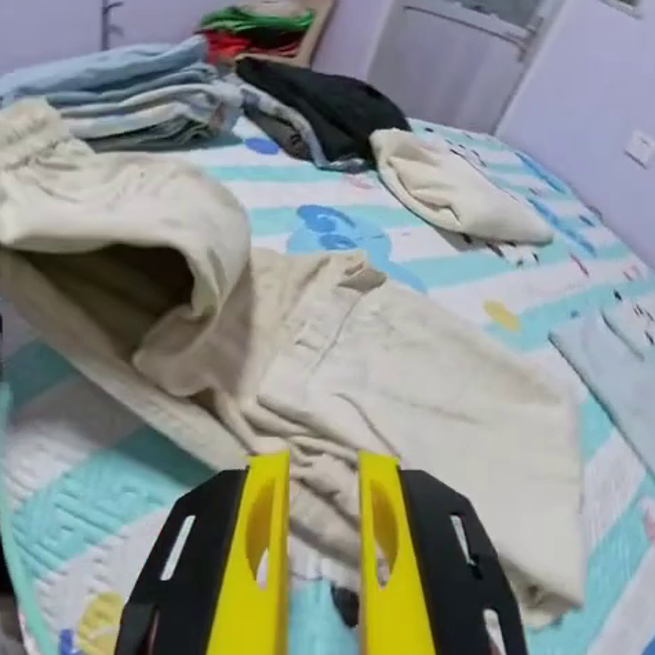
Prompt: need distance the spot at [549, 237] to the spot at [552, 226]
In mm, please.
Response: Close to 177 mm.

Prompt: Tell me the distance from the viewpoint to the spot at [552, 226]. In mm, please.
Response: Estimated at 940 mm.

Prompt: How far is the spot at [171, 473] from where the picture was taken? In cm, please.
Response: 25.5 cm, roughly.

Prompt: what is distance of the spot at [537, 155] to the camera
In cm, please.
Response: I'd say 143.7 cm.

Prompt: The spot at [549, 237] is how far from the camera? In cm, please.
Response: Roughly 80.4 cm from the viewpoint.

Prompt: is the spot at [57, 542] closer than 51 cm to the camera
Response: Yes

